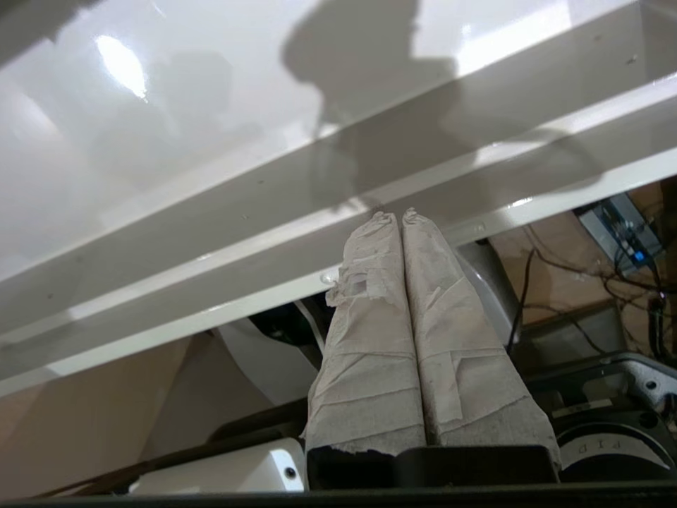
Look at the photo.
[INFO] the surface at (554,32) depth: 0.40 m
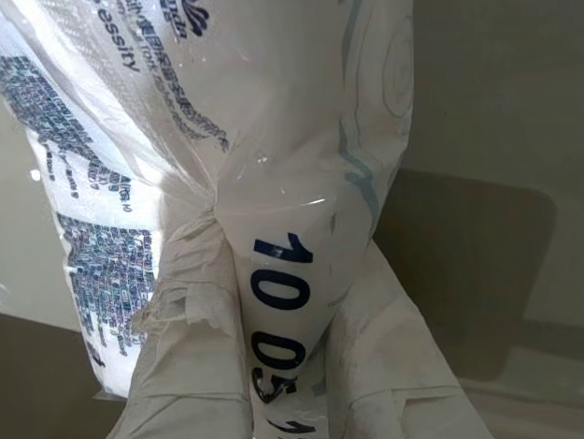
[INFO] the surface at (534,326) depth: 0.37 m
